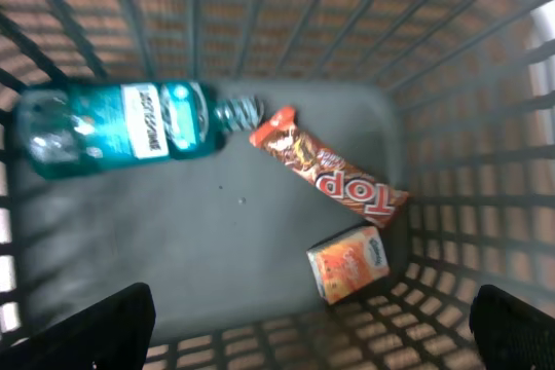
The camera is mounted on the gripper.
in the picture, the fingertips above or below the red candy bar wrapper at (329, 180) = below
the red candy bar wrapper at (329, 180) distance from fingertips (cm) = 24.3
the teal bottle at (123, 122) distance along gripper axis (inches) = 7.3
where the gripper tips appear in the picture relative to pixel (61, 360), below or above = above
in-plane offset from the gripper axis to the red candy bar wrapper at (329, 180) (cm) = 1.9 to the right and 7.0 down
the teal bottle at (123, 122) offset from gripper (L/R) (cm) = 14.7 to the left
